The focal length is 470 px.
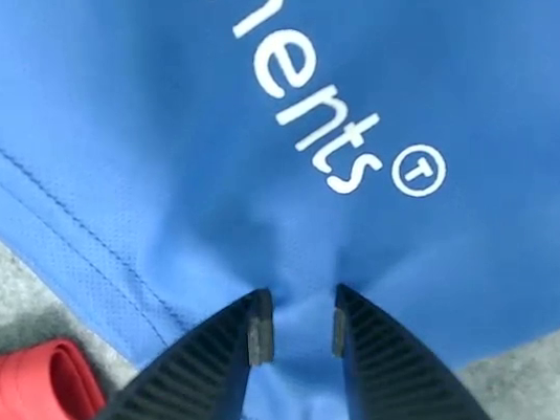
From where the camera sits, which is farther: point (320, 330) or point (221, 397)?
point (320, 330)

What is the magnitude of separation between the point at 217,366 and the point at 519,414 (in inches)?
5.23

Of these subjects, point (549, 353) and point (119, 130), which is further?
point (549, 353)

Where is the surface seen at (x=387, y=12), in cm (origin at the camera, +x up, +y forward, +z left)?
(4.1, 9.9, -2.2)

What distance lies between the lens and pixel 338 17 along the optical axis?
99 millimetres

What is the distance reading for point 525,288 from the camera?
129 mm

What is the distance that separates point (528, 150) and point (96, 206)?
104 mm

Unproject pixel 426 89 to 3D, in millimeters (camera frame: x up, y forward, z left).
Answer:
(27, 108, -33)

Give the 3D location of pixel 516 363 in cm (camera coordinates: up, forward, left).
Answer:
(-5.1, 15.7, -7.9)

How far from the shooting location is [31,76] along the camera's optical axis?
0.10 m

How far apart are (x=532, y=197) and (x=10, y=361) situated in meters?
0.14

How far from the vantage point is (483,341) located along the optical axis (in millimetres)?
136

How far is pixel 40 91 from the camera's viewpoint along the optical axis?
10.0 cm

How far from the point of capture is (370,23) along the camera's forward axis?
3.93 inches

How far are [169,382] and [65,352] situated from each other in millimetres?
53

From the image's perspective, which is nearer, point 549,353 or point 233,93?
point 233,93

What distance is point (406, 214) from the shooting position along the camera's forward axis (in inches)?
4.79

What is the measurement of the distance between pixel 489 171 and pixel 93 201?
9.5cm

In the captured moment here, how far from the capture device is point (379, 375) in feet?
0.30

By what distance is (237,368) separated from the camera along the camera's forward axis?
101 mm

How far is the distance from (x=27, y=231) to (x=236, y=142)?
0.05 meters
